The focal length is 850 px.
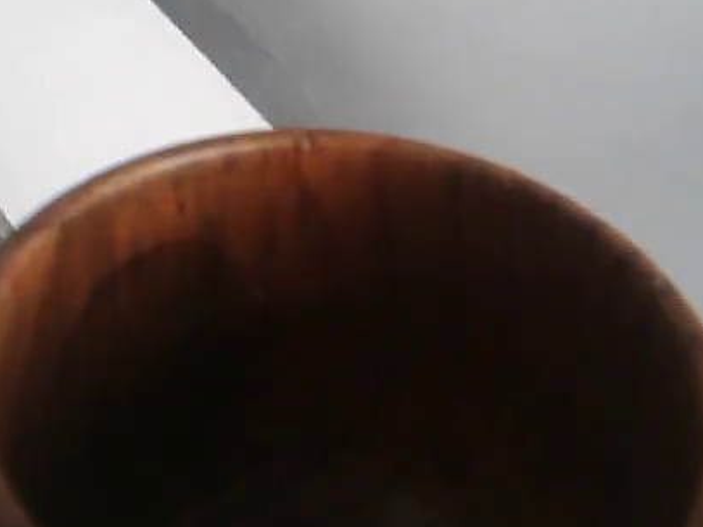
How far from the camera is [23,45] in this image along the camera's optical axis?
387 mm

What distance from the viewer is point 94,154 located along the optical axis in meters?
0.386

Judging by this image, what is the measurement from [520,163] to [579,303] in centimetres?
34.6

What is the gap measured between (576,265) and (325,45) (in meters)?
0.391

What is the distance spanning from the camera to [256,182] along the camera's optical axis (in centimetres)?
10.9

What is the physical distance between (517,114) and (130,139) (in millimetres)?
191

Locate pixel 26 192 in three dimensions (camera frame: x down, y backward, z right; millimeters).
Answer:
(-30, -359, -140)

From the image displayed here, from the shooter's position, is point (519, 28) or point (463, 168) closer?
point (463, 168)

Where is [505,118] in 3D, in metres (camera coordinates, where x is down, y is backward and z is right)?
(-0.074, -0.432, 0.078)

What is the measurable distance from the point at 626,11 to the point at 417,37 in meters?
0.108

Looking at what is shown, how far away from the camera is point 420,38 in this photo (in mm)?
433

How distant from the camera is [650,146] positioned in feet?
1.300

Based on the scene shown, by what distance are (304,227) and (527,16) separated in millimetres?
310

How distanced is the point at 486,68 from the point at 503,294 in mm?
327

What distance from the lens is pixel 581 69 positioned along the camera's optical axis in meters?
0.394

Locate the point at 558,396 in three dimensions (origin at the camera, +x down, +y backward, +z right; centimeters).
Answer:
(1.6, -11.1, 2.6)

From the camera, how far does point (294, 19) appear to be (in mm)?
476

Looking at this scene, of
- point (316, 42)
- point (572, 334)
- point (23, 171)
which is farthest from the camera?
point (316, 42)

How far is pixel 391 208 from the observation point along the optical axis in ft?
0.376

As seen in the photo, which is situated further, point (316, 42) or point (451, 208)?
point (316, 42)

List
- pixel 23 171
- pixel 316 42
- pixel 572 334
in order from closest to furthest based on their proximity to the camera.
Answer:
pixel 572 334
pixel 23 171
pixel 316 42

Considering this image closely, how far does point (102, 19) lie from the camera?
1.377ft

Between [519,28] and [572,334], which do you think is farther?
[519,28]
